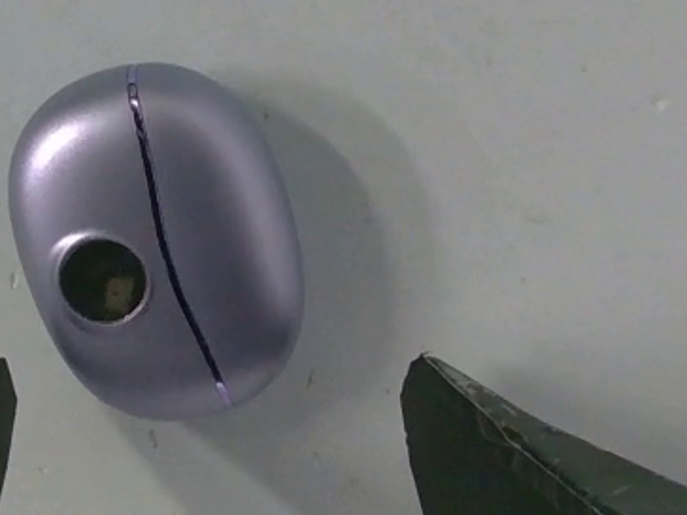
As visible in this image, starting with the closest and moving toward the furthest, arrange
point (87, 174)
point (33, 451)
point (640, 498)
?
1. point (640, 498)
2. point (87, 174)
3. point (33, 451)

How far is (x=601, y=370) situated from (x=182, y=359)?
8.8 cm

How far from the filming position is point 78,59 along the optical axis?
0.145 metres

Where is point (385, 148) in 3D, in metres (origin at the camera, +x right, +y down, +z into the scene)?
(0.007, -0.020, 0.156)

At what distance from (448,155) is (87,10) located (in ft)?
0.236

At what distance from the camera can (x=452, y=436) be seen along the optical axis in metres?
0.124

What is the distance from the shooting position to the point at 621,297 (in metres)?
0.170

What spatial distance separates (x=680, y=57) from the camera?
15.8 centimetres

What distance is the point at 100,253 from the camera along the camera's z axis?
0.422 ft

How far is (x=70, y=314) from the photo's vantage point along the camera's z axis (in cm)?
13.1

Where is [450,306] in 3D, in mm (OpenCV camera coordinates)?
(20, 10, 166)

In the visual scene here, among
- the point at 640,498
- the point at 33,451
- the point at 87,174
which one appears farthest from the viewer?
the point at 33,451

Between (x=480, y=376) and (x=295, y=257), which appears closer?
(x=295, y=257)

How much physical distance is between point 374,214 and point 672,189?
5.6cm

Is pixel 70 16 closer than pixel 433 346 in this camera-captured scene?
Yes

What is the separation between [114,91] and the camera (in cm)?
12.7

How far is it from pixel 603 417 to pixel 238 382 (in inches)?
3.17

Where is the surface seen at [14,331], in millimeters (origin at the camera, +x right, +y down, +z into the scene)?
(-68, 15, 158)

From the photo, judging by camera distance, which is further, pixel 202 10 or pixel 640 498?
pixel 202 10

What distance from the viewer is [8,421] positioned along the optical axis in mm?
139

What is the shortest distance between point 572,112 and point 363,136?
0.126ft

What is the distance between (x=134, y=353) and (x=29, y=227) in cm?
2.8

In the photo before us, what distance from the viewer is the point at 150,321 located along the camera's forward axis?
0.133m
